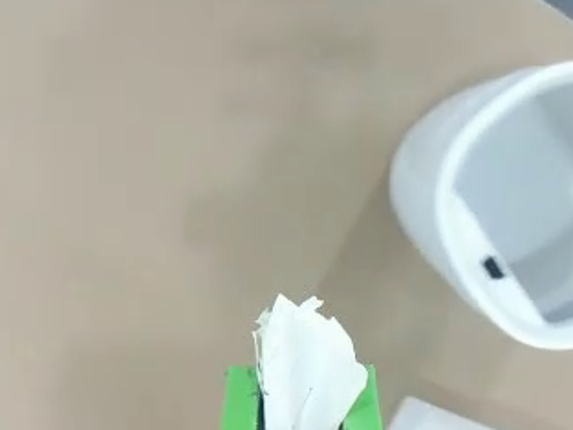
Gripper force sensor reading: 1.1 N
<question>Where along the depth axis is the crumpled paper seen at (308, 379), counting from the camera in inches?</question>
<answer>Somewhere near 5 in.</answer>
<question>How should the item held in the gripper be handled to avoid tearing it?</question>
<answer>Grip it lightly, without pulling.</answer>
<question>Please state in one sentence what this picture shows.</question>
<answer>A gripper with green fingers holds a piece of crumpled white paper above a tan surface, with an open white bin to the right.</answer>
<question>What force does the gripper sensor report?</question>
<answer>1.1 N</answer>
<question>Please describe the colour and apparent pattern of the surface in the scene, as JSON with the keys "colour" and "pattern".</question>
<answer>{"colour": "tan", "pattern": "plain"}</answer>
